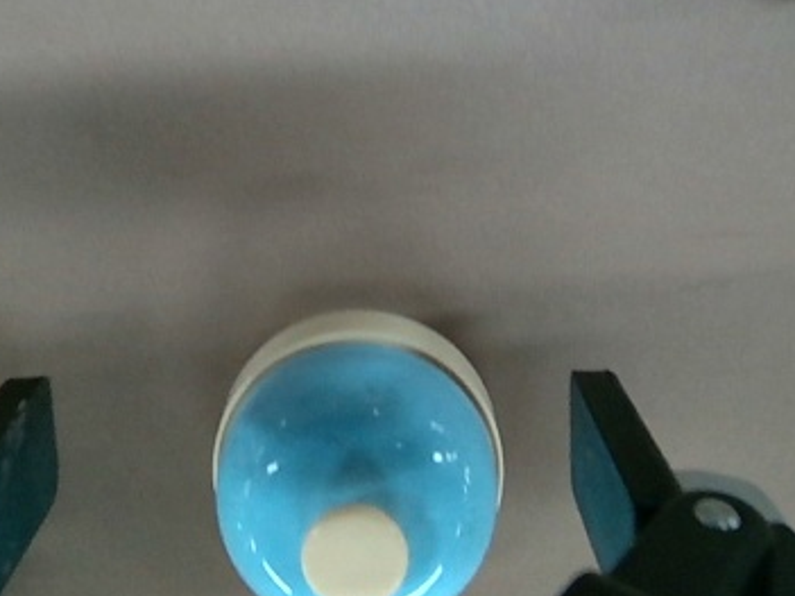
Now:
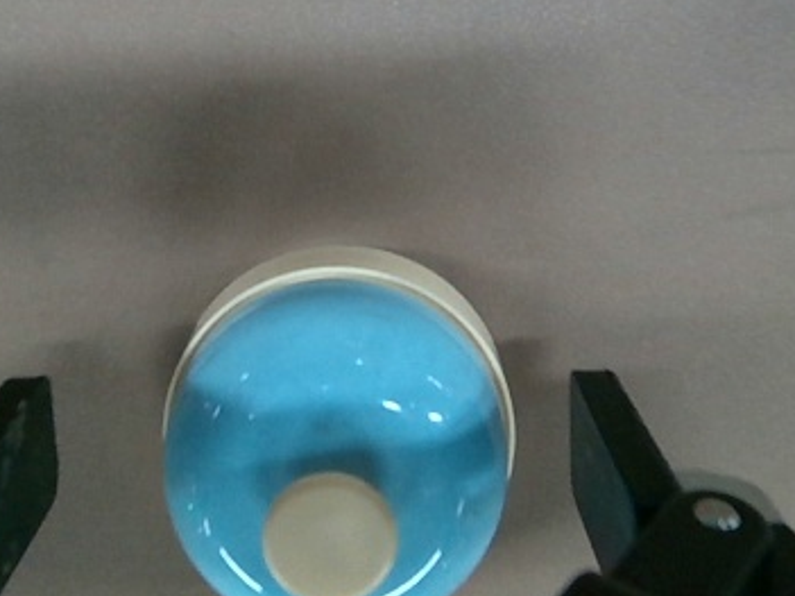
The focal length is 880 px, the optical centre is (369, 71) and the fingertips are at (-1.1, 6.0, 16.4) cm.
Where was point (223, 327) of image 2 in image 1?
[263, 380]
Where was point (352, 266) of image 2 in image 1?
[369, 329]
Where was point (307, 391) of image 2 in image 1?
[335, 437]
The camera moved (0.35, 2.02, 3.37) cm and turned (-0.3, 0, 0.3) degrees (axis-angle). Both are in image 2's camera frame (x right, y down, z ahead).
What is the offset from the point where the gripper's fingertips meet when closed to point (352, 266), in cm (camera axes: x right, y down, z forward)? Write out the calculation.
In image 1: (369, 329)
Lens distortion: small
Corrected for the turn = (369, 329) rotated by (0.3, 0, -0.3) degrees = (370, 324)
Parallax in y = 324 − 266 = 58 px
Pixels from centre = 324 − 71 = 253 px
Depth = (focal length × move down − pixels from centre × move ahead) ÷ parallax = (880 × 2.02 − 253 × 3.37) ÷ 58 = (1777.6 − 852.61) ÷ 58 = 924.99 ÷ 58 = 15.9 cm
Right of the camera = (x − centre x) × depth ÷ focal length = (352 − 369) × 15.9 ÷ 880 = -0.3 cm
Down from the camera = (y − centre y) × depth ÷ focal length = (266 − 71) × 15.9 ÷ 880 = 3.5 cm
Offset = (right, down, depth) − fingertips = (-0.3, 3.5, 15.9) − (-1.1, 6.0, 16.4) = (0.8, -2.5, -0.5) cm
If I closed now, would that point be between the fingertips? no
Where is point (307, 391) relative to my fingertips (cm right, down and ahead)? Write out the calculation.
In image 1: (335, 437)
Lens distortion: small
Corrected for the turn = (335, 437) rotated by (0.3, 0, -0.3) degrees = (337, 432)
Parallax in y = 432 − 391 = 41 px
Pixels from centre = 432 − 71 = 361 px
Depth = (focal length × move down − pixels from centre × move ahead) ÷ parallax = (880 × 2.02 − 361 × 3.37) ÷ 41 = (1777.6 − 1216.57) ÷ 41 = 561.03 ÷ 41 = 13.7 cm
Right of the camera = (x − centre x) × depth ÷ focal length = (307 − 369) × 13.7 ÷ 880 = -1.0 cm
Down from the camera = (y − centre y) × depth ÷ focal length = (391 − 71) × 13.7 ÷ 880 = 5.0 cm
Offset = (right, down, depth) − fingertips = (-1.0, 5.0, 13.7) − (-1.1, 6.0, 16.4) = (0.1, -1.0, -2.7) cm
If I closed now, would that point be between the fingertips? maybe
